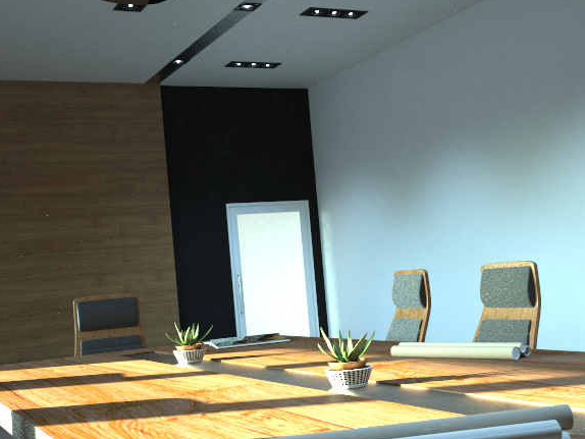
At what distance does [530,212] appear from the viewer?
333 inches

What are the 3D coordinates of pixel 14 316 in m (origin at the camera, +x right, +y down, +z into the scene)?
(-3.21, 1.13, 10.63)

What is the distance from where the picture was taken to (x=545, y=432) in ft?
4.75

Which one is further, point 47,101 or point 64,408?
point 47,101

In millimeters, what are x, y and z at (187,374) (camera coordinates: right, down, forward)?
(-408, 602, 3507)

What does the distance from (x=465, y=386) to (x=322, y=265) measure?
32.9ft

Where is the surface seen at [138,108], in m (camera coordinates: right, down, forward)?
(-1.92, -1.38, 11.49)

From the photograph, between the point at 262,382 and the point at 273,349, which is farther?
the point at 273,349

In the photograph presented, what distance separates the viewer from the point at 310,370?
128 inches

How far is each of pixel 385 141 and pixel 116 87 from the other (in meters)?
3.41

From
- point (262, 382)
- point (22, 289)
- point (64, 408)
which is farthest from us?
point (22, 289)

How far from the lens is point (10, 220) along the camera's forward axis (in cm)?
1072

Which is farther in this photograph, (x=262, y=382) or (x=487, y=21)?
(x=487, y=21)

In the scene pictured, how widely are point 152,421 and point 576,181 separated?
6285 mm

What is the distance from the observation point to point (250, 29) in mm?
9422

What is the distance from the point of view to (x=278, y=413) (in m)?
2.29

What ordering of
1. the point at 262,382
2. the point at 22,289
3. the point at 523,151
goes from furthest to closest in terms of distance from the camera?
the point at 22,289 > the point at 523,151 > the point at 262,382

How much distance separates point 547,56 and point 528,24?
42 centimetres

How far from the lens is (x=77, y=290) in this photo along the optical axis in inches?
431

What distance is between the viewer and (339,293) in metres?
12.1

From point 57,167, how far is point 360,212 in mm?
3725

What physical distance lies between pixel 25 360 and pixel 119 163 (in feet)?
8.57

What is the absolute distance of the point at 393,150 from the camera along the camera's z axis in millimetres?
10636
